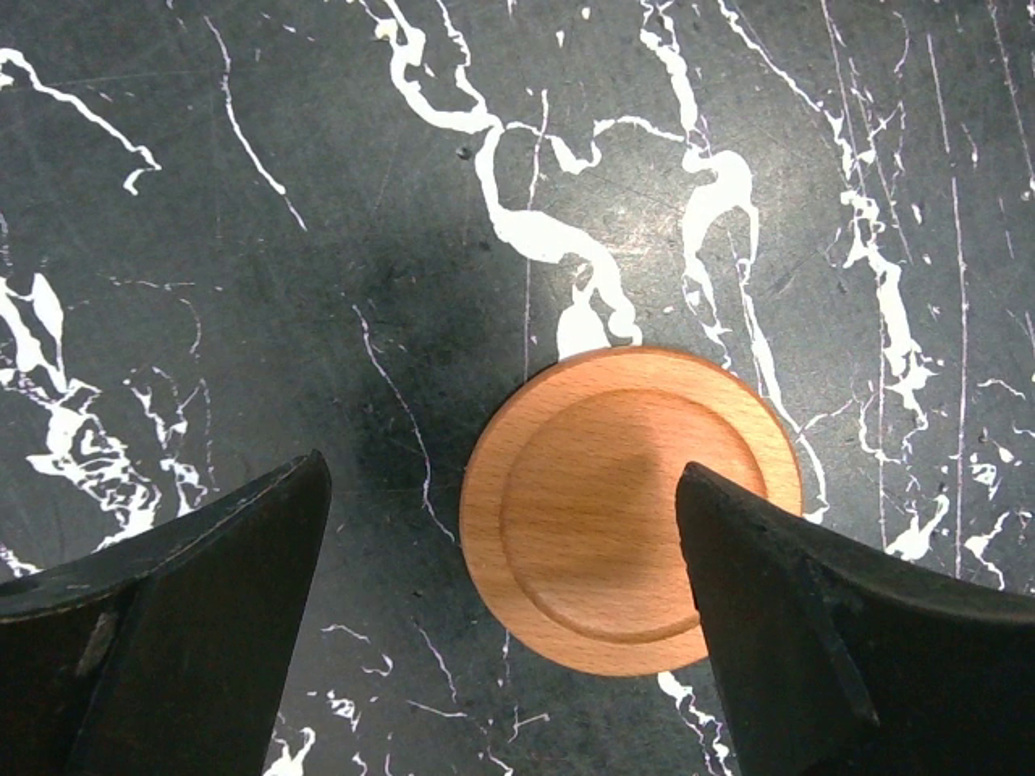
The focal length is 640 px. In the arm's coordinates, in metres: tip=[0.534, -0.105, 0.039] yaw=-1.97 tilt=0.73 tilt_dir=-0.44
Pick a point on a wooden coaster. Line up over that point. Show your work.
Wooden coaster: pixel (631, 510)
Going straight down, the gripper lands at: (497, 458)
Offset right in the picture ≈ 0.034 m
Offset up in the picture ≈ -0.014 m
Picture right, in the arm's axes = (cos(yaw), sin(yaw)) = (cos(-1.97), sin(-1.97)) = (-0.389, -0.921)
Picture up, in the arm's axes = (-sin(yaw), cos(yaw)) = (0.921, -0.389)
Move = offset right · picture right + offset up · picture up = 0.034 · (-0.389, -0.921) + (-0.014) · (0.921, -0.389) = (-0.026, -0.026) m
Target = tip + move = (0.534, -0.105) + (-0.026, -0.026) = (0.508, -0.131) m
Distance to move = √((-0.026)² + (-0.026)²) = 0.037 m
Already lined up (within 0.02 m)? 0.037 ≥ 0.02, so no
